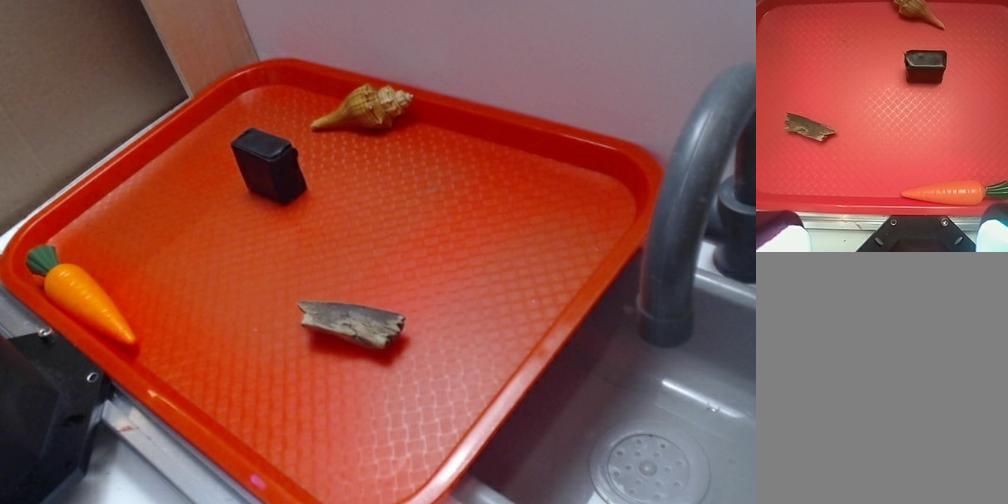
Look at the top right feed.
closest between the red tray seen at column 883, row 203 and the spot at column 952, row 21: red tray seen at column 883, row 203
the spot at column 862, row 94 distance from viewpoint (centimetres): 30.3
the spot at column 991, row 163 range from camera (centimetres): 27.9
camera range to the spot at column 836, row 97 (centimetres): 30.4
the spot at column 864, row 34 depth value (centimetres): 31.8
